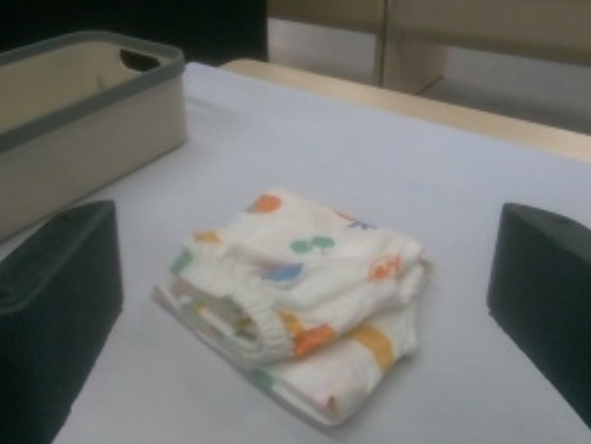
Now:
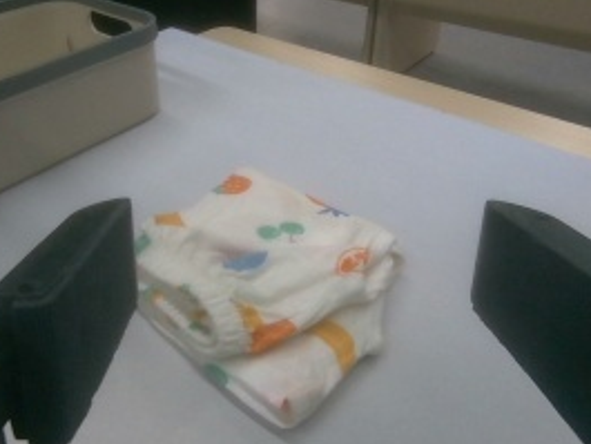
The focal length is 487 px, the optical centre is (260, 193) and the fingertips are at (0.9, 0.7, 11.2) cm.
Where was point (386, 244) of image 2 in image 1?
[415, 252]
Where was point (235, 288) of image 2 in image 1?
[275, 298]
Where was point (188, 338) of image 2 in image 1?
[233, 345]
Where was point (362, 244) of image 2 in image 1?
[393, 253]
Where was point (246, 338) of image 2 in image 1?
[289, 342]
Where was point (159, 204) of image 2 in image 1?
[195, 224]
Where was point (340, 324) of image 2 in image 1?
[376, 328]
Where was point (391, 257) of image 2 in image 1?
[421, 264]
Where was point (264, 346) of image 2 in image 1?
[306, 350]
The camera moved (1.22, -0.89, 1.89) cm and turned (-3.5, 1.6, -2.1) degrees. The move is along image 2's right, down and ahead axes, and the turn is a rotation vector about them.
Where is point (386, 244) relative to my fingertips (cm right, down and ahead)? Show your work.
Same point in image 1: (415, 252)
Lens distortion: small
Without the rotation = (415, 252) rotated by (3.5, -1.6, 2.1) degrees = (398, 227)
Disparity in y = 227 - 244 = -17 px
Pixels from centre = 227 - 193 = 34 px
Depth = (focal length * move down - pixels from centre * move ahead) / disparity = (487 * (-0.89) - 34 * 1.89) / (-17) = (-433.43 - 64.26) / (-17) = -497.69 / (-17) = 29.3 cm
Right of the camera = (x - centre x) * depth / focal length = (386 - 260) * 29.3 / 487 = 7.6 cm
Down from the camera = (y - centre y) * depth / focal length = (244 - 193) * 29.3 / 487 = 3.1 cm
Offset = (right, down, depth) - fingertips = (7.6, 3.1, 29.3) - (0.9, 0.7, 11.2) = (6.7, 2.4, 18.1) cm
Between the fingers? no
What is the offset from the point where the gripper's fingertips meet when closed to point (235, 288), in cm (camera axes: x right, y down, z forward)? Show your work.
Same point in image 1: (275, 298)
Lens distortion: small
Without the rotation = (275, 298) rotated by (3.5, -1.6, 2.1) degrees = (258, 267)
Disparity in x = 258 - 235 = 23 px
Pixels from centre = 258 - 260 = -2 px
Depth = (focal length * move right - pixels from centre * move ahead) / disparity = (487 * 1.22 - (-2) * 1.89) / 23 = (594.14 - (-3.78)) / 23 = 597.92 / 23 = 26.0 cm
Right of the camera = (x - centre x) * depth / focal length = (235 - 260) * 26.0 / 487 = -1.3 cm
Down from the camera = (y - centre y) * depth / focal length = (288 - 193) * 26.0 / 487 = 5.1 cm
Offset = (right, down, depth) - fingertips = (-1.3, 5.1, 26.0) - (0.9, 0.7, 11.2) = (-2.2, 4.4, 14.8) cm
Between the fingers? no
